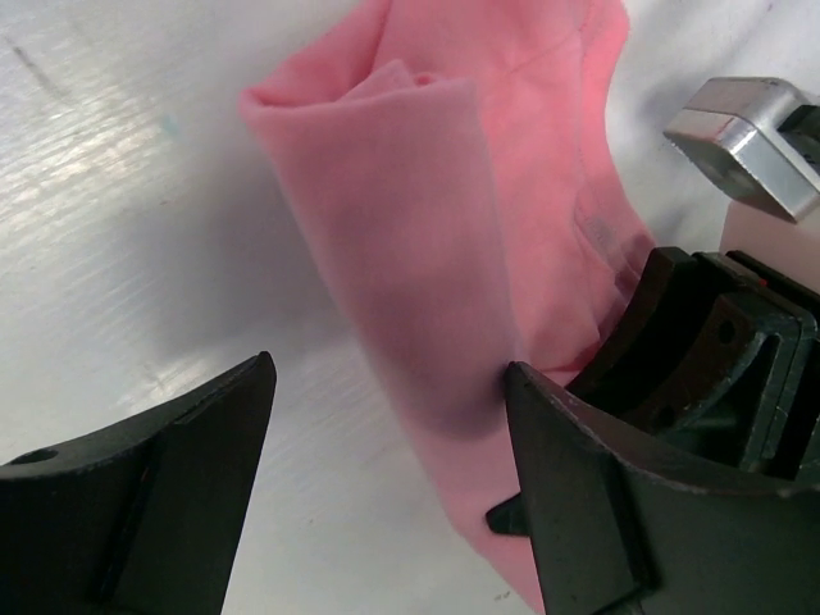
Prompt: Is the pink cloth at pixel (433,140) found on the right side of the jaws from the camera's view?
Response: Yes.

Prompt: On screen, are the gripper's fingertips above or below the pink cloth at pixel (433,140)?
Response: Below.

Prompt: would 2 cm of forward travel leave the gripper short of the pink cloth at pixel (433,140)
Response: Yes.

